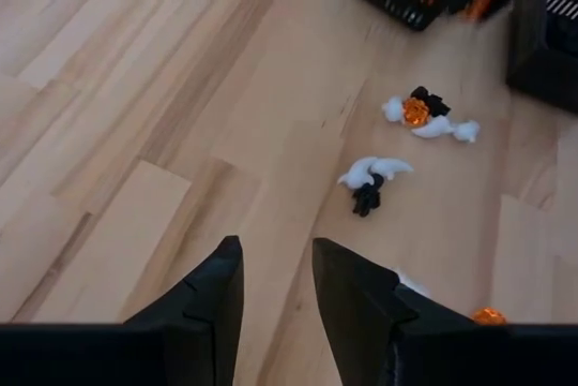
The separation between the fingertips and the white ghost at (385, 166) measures 0.189 m.
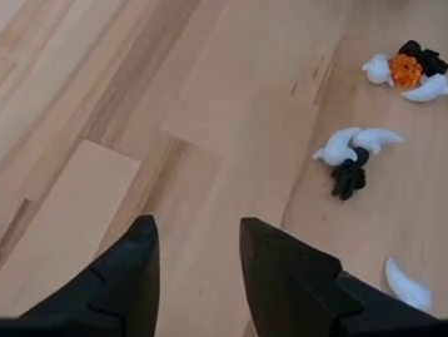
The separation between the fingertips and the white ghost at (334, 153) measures 0.177 m.
